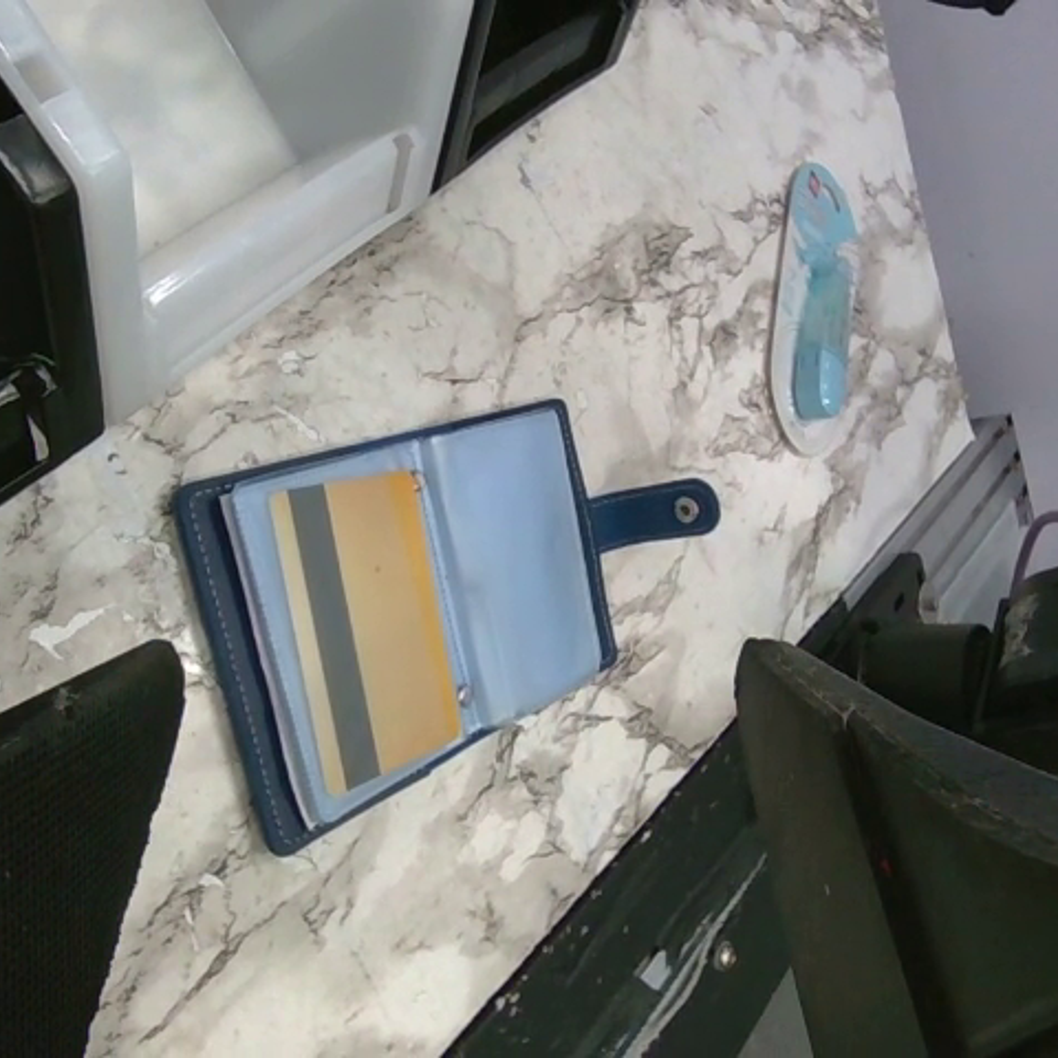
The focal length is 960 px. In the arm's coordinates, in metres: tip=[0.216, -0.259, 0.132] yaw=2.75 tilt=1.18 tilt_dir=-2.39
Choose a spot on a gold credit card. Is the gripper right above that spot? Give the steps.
Gold credit card: at (349, 523)
Going straight down, the gripper lands at: (119, 659)
Gap right in the picture: about 0.061 m
Gap up in the picture: about 0.038 m
Picture right, in the arm's axes = (cos(yaw), sin(yaw)) = (cos(2.75), sin(2.75)) = (-0.924, 0.382)
Picture up, in the arm's axes = (-sin(yaw), cos(yaw)) = (-0.382, -0.924)
Move = gap right * picture right + gap up * picture up = 0.061 * (-0.924, 0.382) + 0.038 * (-0.382, -0.924) = (-0.071, -0.012) m
Goal = tip + move = (0.216, -0.259) + (-0.071, -0.012) = (0.145, -0.271) m
Distance to move = sqrt((-0.071)^2 + (-0.012)^2) = 0.072 m
Lined up (within 0.02 m)? 0.072 >= 0.02, so no
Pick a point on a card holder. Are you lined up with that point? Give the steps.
Card holder: at (519, 534)
Going straight down, the gripper lands at: (119, 659)
Gap right in the picture: about 0.132 m
Gap up in the picture: about 0.042 m
Picture right, in the arm's axes = (cos(yaw), sin(yaw)) = (cos(2.75), sin(2.75)) = (-0.924, 0.382)
Picture up, in the arm's axes = (-sin(yaw), cos(yaw)) = (-0.382, -0.924)
Move = gap right * picture right + gap up * picture up = 0.132 * (-0.924, 0.382) + 0.042 * (-0.382, -0.924) = (-0.138, 0.012) m
Goal = tip + move = (0.216, -0.259) + (-0.138, 0.012) = (0.078, -0.247) m
Distance to move = sqrt((-0.138)^2 + 0.012^2) = 0.139 m
Lined up (within 0.02 m)? 0.139 >= 0.02, so no
